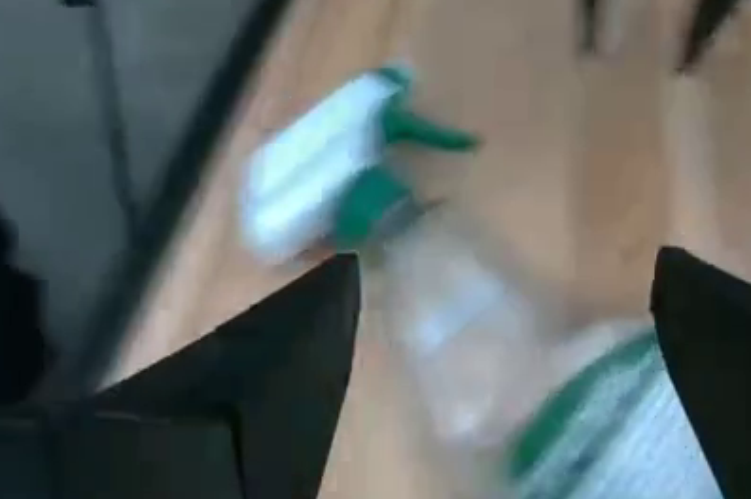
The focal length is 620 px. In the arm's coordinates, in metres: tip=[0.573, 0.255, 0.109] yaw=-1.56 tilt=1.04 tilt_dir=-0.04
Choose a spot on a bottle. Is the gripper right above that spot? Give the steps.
Bottle: at (462, 307)
Going straight down, the gripper lands at: (448, 438)
Gap right in the picture ≈ 0.004 m
Gap up in the picture ≈ 0.044 m
Picture right, in the arm's axes = (cos(yaw), sin(yaw)) = (cos(-1.56), sin(-1.56)) = (0.011, -1.000)
Picture up, in the arm's axes = (-sin(yaw), cos(yaw)) = (1.000, 0.011)
Move = gap right × picture right + gap up × picture up = 0.004 × (0.011, -1.000) + 0.044 × (1.000, 0.011) = (0.044, -0.004) m
Target = tip + move = (0.573, 0.255) + (0.044, -0.004) = (0.617, 0.251) m
Distance to move = √(0.044² + (-0.004)²) = 0.044 m
Lined up (within 0.02 m)? 0.044 ≥ 0.02, so no
